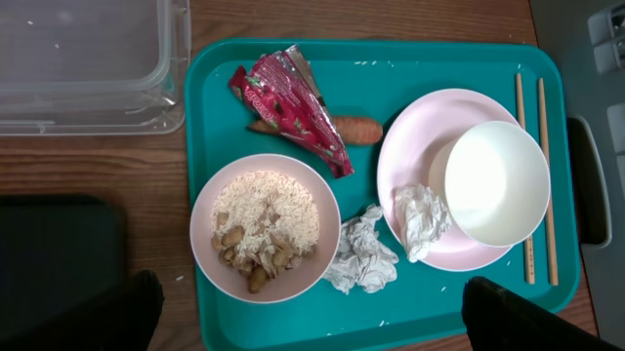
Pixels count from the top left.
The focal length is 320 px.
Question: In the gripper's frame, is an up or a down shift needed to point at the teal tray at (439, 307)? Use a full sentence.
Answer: For pointing at the teal tray at (439, 307), the required vertical shift in the tool frame is down.

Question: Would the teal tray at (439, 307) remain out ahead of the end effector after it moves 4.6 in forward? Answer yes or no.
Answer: yes

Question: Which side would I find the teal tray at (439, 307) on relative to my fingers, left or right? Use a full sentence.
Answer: The teal tray at (439, 307) lies to the gripper's right.

